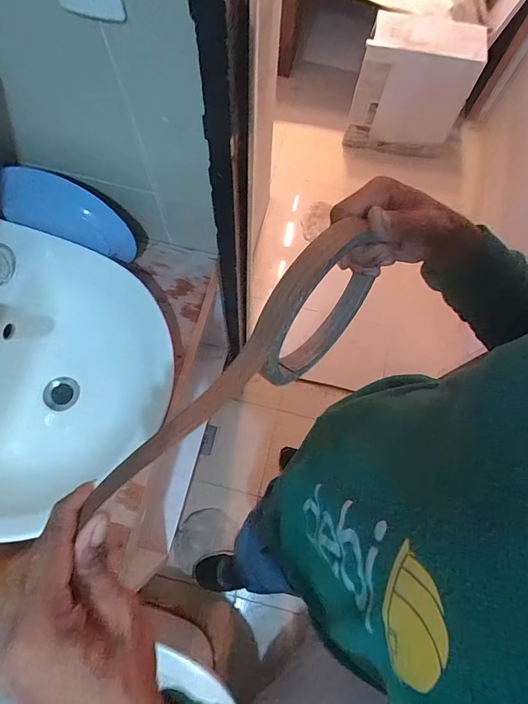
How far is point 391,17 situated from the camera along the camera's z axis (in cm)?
130.1

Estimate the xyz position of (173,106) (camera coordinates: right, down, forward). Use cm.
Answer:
(-11.2, -30.2, 49.9)

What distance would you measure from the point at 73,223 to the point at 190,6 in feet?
1.301

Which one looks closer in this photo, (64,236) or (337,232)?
(337,232)

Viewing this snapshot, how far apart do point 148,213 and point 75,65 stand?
26.3 cm

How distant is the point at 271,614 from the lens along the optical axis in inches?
48.68

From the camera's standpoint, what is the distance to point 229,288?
1.005 meters

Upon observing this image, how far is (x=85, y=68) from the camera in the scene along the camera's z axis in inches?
18.70

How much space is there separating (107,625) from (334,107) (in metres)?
2.031

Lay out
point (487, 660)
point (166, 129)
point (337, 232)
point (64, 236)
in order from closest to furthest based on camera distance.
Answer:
point (487, 660) → point (337, 232) → point (166, 129) → point (64, 236)

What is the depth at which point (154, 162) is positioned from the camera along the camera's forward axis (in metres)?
0.600

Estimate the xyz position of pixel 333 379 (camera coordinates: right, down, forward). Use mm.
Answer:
(247, 99, 1446)

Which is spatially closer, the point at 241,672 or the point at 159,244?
the point at 159,244

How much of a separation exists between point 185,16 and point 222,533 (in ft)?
4.223

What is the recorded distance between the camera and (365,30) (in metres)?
1.514

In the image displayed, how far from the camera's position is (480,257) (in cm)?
40.3

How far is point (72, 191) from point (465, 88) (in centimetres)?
141.4

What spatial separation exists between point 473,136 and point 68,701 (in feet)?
6.760

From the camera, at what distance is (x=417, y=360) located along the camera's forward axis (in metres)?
1.398

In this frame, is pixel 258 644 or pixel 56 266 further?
pixel 258 644

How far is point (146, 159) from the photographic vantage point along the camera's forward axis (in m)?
0.596

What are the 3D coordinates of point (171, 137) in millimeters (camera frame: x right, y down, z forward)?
(-125, -290, 549)

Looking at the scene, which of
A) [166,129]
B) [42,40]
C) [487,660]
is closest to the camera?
[487,660]
